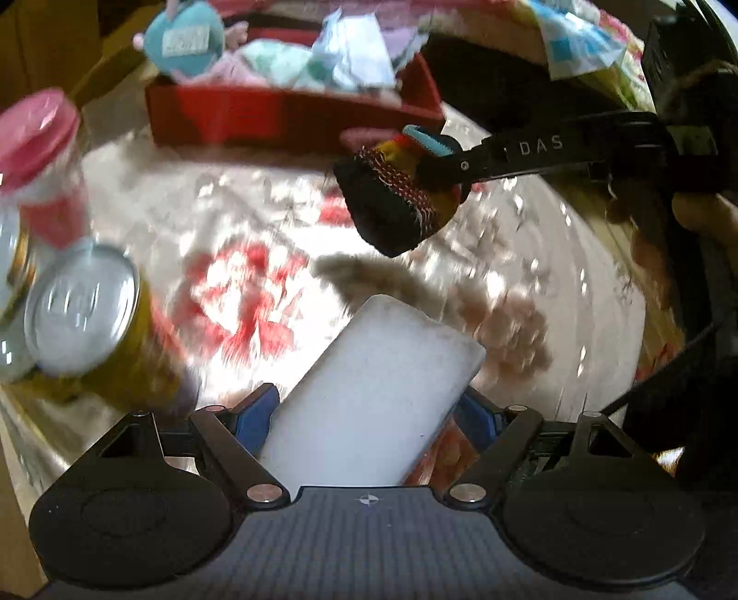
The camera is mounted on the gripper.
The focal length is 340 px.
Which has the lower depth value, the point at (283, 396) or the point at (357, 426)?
point at (357, 426)
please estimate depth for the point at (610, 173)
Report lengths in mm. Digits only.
107
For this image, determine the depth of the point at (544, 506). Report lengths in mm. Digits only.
52
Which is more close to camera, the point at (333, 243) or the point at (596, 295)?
point at (333, 243)
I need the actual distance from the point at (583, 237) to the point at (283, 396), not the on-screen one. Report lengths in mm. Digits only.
398
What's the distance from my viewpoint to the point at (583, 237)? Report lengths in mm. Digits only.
375
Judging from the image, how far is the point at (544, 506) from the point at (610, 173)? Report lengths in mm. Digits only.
127
